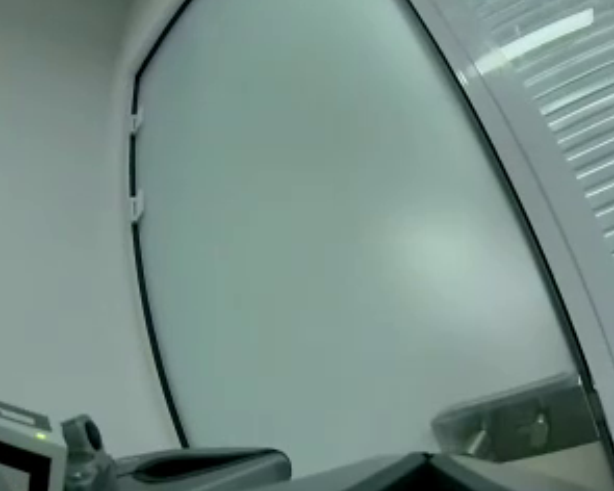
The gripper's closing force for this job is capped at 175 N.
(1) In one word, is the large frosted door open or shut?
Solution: Shut
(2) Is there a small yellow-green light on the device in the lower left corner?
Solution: Yes, a small yellow-green light is glowing on that device.
(3) I'm trying to tell which is farther from the camera, the point at 573,369 or the point at 175,198.
Solution: The more distant is the point at 175,198.
(4) How far from the camera would you say the point at 521,421 is?
Solution: About 22.3 cm.
(5) Looking at this photo, what's the depth of the point at 542,121?
Solution: That's 23.5 cm.
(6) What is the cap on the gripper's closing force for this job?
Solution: The closing force is capped at 175 N.
(7) Is the point at 381,219 nearer the camera than the point at 504,275 is? Return a boolean.
Solution: False
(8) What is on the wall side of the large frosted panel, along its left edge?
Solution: Two small white hinges or clips
